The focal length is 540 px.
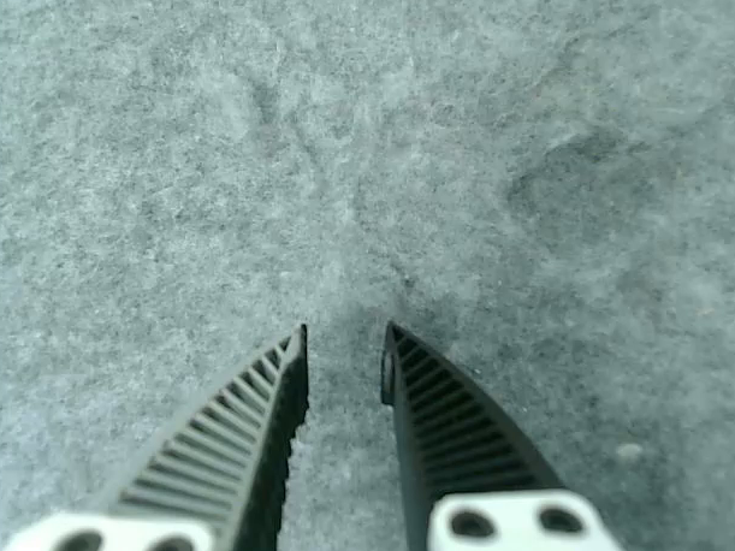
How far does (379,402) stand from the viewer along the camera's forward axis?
0.455 ft

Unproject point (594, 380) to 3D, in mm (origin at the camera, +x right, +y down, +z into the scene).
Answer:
(57, 26, 137)

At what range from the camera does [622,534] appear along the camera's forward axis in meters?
0.128

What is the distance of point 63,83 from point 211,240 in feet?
0.229

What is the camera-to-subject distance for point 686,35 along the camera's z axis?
156 mm

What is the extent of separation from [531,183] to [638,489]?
8.1cm

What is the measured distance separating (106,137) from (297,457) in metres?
0.108

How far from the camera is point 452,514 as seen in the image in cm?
7.8

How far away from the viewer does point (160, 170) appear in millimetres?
158

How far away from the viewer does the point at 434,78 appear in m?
0.158

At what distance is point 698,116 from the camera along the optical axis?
5.93 inches

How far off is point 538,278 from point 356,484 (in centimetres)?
7.1

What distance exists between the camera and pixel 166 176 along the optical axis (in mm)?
157

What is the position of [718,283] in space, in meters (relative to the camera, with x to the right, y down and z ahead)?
(0.091, 0.002, 0.140)

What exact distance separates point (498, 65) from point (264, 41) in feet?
0.229

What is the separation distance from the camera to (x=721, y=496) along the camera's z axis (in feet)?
0.422

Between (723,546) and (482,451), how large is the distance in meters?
0.079

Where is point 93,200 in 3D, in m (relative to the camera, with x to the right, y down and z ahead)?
(-0.079, -0.022, 0.157)
